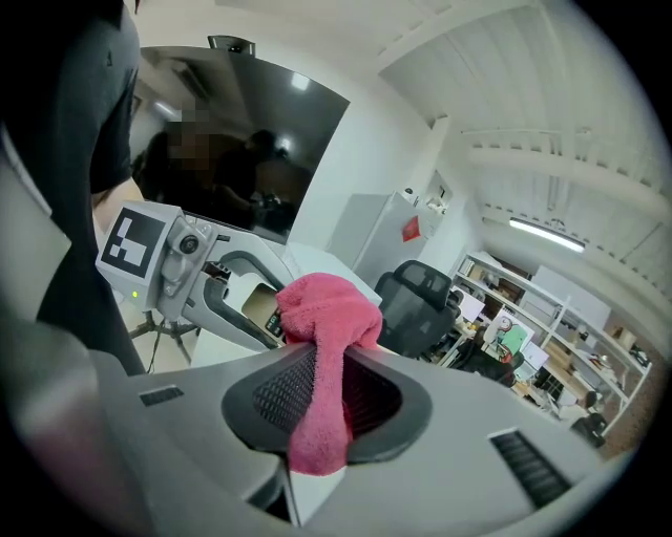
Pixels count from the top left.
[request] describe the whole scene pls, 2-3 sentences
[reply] A fisheye view from a gripper shows a bunched pink cloth held between its dark mesh fingers. A person in dark clothes stands on the left next to another device with a black and white marker, in front of a large dark screen. Behind are a black office chair, a grey cabinet or fridge, and cluttered white shelving under a sloped white ceiling.
[request] Depth to pixel (364,315), please. [millimeters] Answer in a sentence.
[reply] The picture puts pixel (364,315) at a depth of 110 millimeters.
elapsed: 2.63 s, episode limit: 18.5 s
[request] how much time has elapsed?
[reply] 2.63 s
[request] Is pixel (319,224) more remote from the camera than pixel (345,275)?
[reply] Yep.
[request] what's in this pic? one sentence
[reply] A gripper holds a pink cloth in a bright room with a big screen, an office chair and cluttered shelves.
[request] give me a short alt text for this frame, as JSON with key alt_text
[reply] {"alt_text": "Wrist camera view of a gripper holding a pink cloth in a white workshop"}
[request] Compare the depth of the remote at (264,303) and pixel (479,235); which is closer to the camera? Answer in a sentence.
[reply] When the remote at (264,303) and pixel (479,235) are compared by distance to the camera, the closer is the remote at (264,303).
